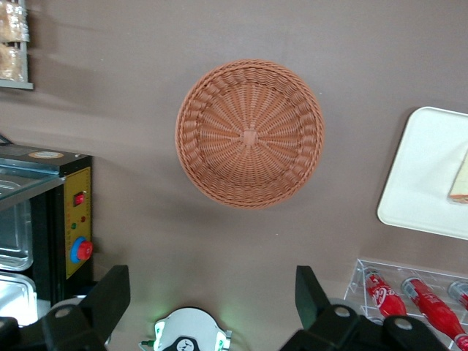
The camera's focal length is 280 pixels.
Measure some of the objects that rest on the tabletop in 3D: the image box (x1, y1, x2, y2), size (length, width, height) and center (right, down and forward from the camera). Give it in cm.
- round wicker basket: [176, 60, 324, 208], [28.3, 28.3, 5.5], [3.0, -8.1, 58.7] cm

